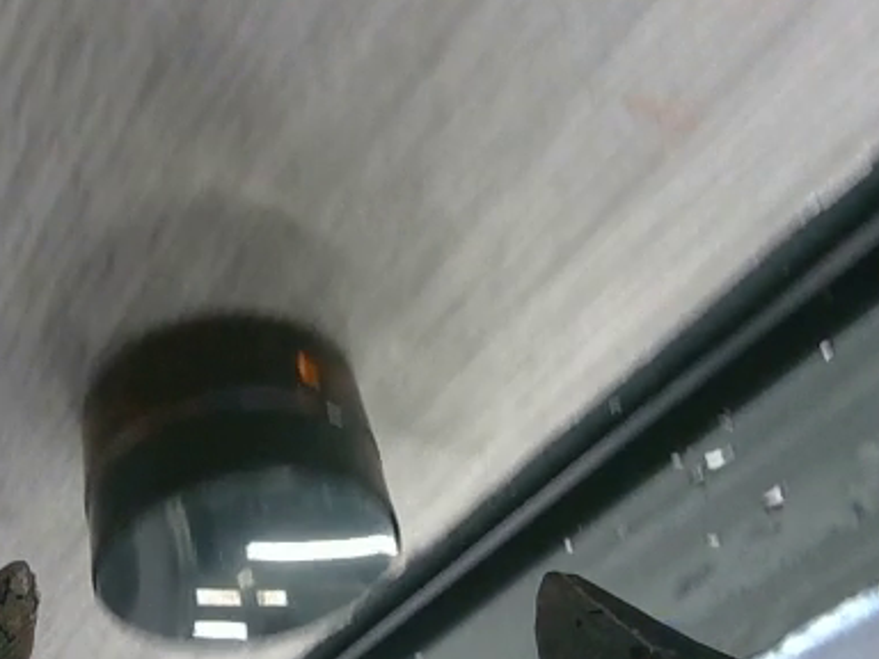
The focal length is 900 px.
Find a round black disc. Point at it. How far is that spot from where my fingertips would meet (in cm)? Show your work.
Where the fingertips would meet: pixel (295, 575), depth ≈ 14.9 cm
Round black disc: pixel (241, 483), depth ≈ 11.5 cm
Forward = object depth − fingertip depth = 11.5 − 14.9 = -3.4 cm
Right of the fingertips ≈ -0.6 cm
Down from the fingertips ≈ -1.6 cm
Total distance = √(forward² + right² + down²) = √((-3.4)² + (-0.6)² + (-1.6)²) = 3.8 cm
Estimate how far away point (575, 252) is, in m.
0.137
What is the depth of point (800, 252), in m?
0.155
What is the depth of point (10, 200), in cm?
11.2
